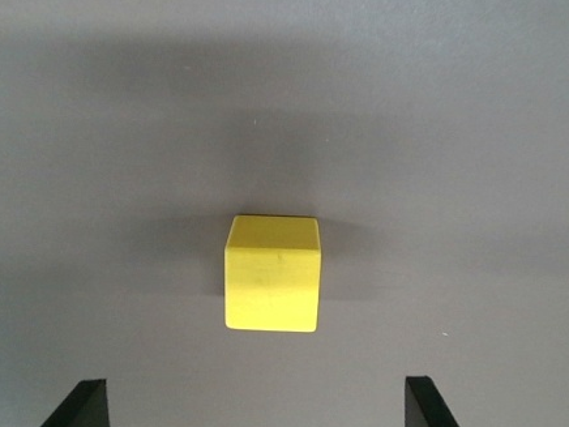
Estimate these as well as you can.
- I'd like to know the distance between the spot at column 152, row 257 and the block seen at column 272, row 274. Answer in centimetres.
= 9.0
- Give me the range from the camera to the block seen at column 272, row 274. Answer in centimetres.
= 26.1
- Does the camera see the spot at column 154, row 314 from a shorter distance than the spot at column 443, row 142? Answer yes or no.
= no
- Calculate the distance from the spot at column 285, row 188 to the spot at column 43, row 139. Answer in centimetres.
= 14.0
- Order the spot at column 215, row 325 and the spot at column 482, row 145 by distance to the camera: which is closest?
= spot at column 482, row 145
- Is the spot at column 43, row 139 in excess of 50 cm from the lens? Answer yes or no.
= no
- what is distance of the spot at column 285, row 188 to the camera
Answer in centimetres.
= 29.3
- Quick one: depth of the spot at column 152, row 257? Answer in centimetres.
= 31.1
